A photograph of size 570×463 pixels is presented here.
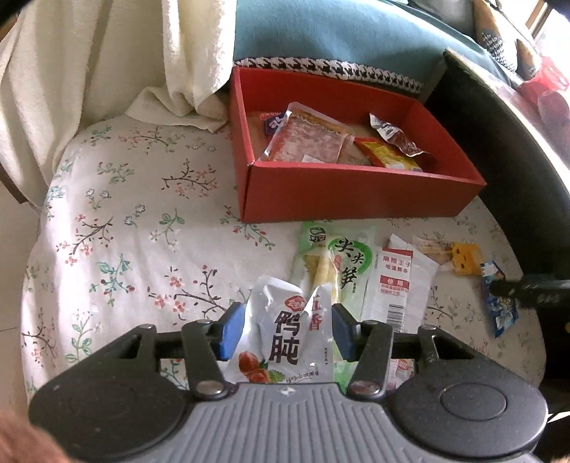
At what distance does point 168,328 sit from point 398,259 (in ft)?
0.644

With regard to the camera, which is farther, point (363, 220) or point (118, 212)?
point (363, 220)

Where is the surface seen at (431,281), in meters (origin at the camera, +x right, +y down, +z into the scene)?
(0.142, 0.033, 0.231)

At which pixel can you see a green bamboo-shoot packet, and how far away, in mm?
(342, 260), 218 mm

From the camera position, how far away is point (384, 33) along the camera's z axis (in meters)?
0.258

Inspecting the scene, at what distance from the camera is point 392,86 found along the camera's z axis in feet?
1.095

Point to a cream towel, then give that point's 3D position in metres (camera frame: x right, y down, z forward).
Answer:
[107, 71], at (-0.205, -0.201, 0.200)

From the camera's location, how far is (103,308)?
166 millimetres

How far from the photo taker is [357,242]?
0.228m

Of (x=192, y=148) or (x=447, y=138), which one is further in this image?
(x=447, y=138)

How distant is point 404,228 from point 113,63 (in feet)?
1.241

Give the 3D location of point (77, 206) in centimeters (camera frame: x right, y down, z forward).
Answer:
(-20.0, -3.9, 19.2)

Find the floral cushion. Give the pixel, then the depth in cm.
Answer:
[143, 221], 20.6 cm

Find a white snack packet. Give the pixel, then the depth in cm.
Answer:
(281, 342), 14.1 cm

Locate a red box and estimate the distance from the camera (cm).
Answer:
(356, 192), 21.8 cm

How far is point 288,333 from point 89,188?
232 mm

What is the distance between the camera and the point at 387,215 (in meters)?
0.264

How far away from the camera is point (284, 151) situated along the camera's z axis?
249 millimetres

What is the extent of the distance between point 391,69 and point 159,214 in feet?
1.212

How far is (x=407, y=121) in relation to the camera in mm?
358

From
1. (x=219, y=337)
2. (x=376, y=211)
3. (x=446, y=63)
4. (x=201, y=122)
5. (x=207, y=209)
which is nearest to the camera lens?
(x=219, y=337)

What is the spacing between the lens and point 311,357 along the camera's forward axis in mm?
135

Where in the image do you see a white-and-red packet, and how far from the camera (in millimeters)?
(395, 274), 211 millimeters
